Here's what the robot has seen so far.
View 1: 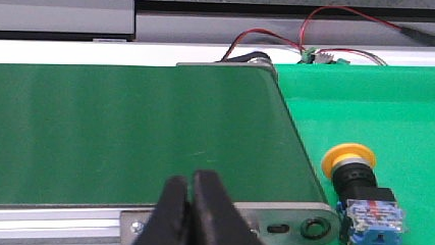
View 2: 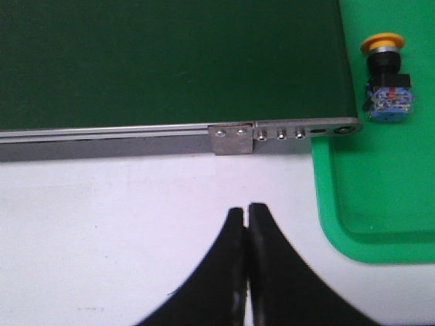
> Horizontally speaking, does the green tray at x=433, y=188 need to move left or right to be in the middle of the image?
left
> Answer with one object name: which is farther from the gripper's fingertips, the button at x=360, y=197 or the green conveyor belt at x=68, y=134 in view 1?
the button
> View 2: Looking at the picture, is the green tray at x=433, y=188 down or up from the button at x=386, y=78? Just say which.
down
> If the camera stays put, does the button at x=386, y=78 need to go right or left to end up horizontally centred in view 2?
left
